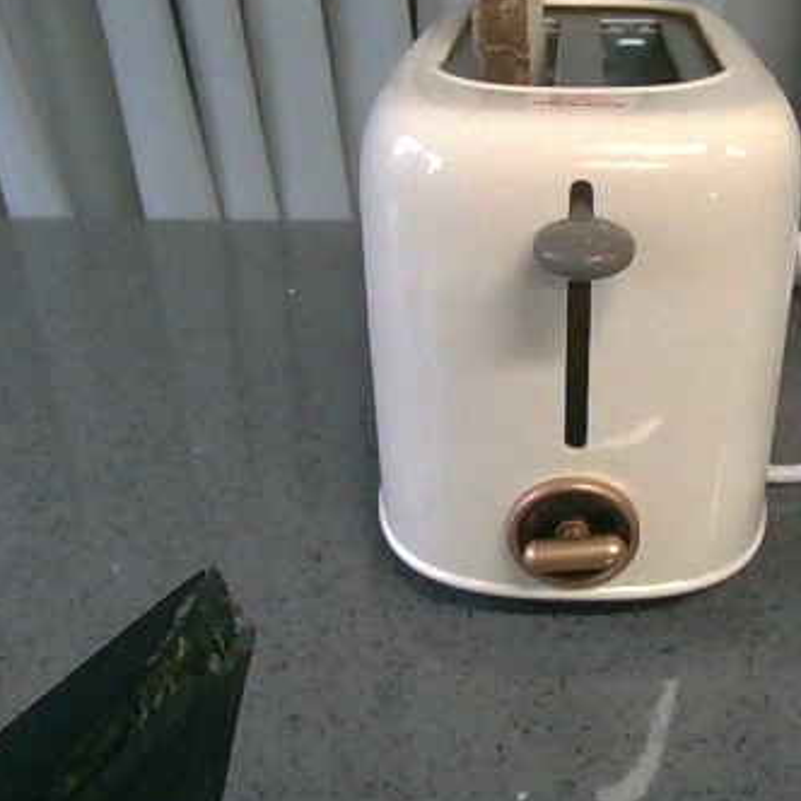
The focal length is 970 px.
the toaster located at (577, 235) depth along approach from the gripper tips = 14 cm.
